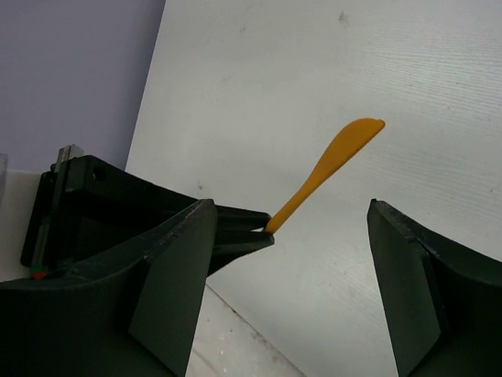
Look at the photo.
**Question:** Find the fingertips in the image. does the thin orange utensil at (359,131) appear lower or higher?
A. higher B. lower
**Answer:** A

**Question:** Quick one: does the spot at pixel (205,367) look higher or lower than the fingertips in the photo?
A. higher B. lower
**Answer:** B

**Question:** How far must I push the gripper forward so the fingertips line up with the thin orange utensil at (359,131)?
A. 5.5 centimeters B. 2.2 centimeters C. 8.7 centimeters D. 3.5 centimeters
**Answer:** D

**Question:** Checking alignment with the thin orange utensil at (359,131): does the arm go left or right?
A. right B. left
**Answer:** A

